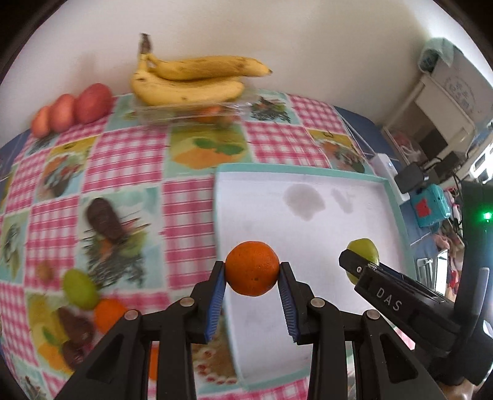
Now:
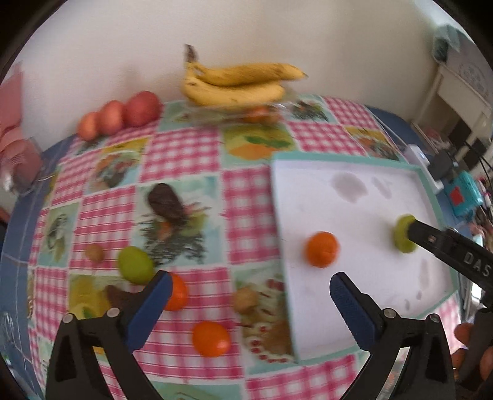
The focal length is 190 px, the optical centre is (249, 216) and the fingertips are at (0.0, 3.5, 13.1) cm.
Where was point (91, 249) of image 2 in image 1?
[41, 266]
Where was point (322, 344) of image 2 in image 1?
[269, 367]
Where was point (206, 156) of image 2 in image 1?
[150, 163]
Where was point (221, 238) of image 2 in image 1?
[161, 260]
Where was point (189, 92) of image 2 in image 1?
[137, 89]
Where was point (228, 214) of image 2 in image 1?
[168, 233]
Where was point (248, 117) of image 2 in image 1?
[200, 117]
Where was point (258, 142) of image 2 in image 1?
[207, 147]
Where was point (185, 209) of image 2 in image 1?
[124, 226]
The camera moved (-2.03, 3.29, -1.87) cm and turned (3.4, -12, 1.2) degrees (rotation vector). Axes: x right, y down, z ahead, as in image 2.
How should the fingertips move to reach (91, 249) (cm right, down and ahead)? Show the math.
In image 1: (41, 266)
Lens distortion: too large to triangulate
Estimated depth ~ 16.9 cm
Right of the camera ~ -19.3 cm
Down from the camera ~ 4.0 cm
From the fingertips = (right, down, depth) - fingertips = (-19.3, 4.0, 16.9) - (0.0, 3.5, 13.1) = (-19.3, 0.5, 3.8) cm
Is that point where the fingertips would close? no
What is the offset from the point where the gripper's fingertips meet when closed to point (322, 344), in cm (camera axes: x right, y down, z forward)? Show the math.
In image 1: (269, 367)
Lens distortion: too large to triangulate
Estimated depth ~ 15.1 cm
Right of the camera ~ 7.4 cm
Down from the camera ~ 13.0 cm
From the fingertips = (right, down, depth) - fingertips = (7.4, 13.0, 15.1) - (0.0, 3.5, 13.1) = (7.4, 9.5, 2.0) cm
Is that point where the fingertips would close? no
